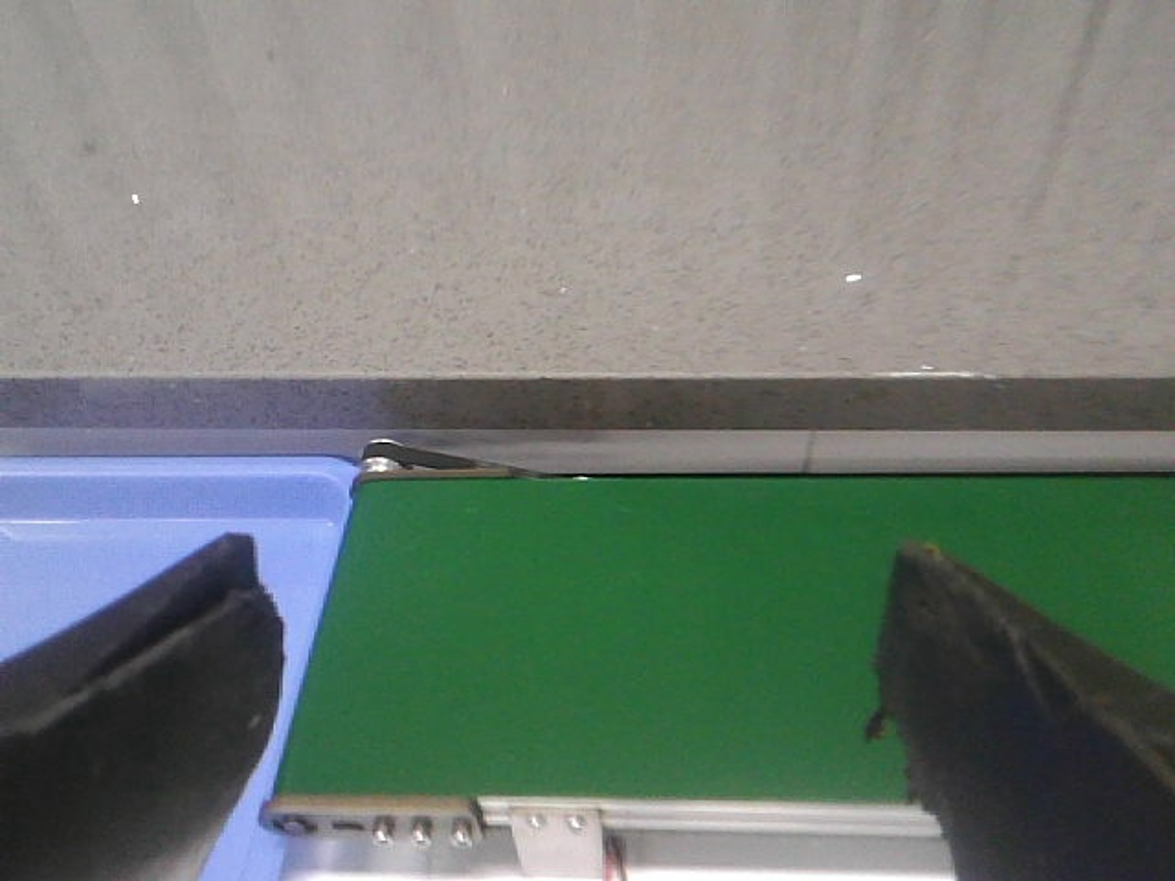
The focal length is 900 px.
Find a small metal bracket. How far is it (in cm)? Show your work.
Position in the image: (560, 843)
Endpoints: (515, 840), (603, 844)
Apparent size = √((603 - 515)² + (844 - 840)²) = 88 px
Physical size ≈ 3.4 cm
Depth = focal length · physical size / apparent size = 900 · 3.4 / 88 = 34.8 cm
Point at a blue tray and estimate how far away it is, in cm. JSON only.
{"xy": [92, 527], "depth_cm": 51.3}
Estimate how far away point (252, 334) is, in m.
0.49
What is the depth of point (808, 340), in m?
0.47
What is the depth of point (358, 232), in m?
0.56
